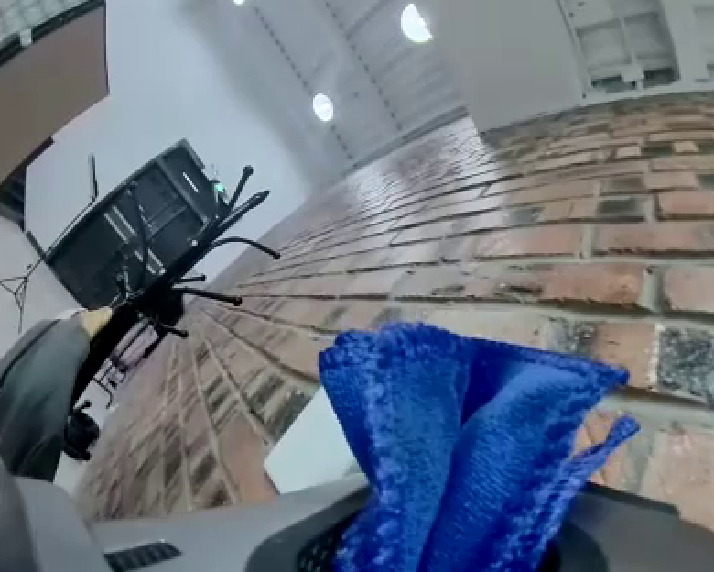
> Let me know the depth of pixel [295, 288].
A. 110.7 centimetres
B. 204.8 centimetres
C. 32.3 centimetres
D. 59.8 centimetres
D.
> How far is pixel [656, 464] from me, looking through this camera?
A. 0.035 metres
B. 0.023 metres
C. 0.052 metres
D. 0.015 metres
C.
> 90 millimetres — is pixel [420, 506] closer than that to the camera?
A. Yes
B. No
A.
